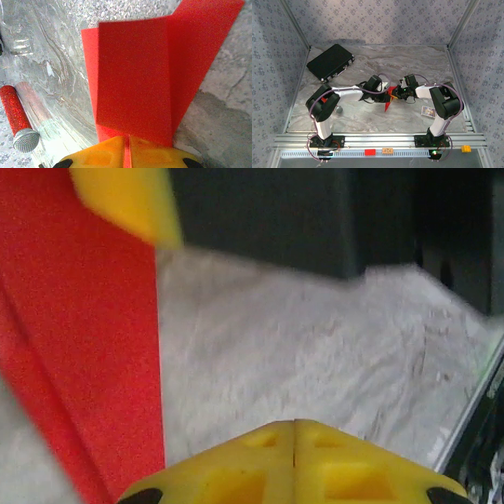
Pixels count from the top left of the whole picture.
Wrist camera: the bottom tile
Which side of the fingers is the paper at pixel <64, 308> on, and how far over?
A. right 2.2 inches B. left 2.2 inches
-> B
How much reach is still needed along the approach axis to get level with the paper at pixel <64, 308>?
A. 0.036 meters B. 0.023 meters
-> B
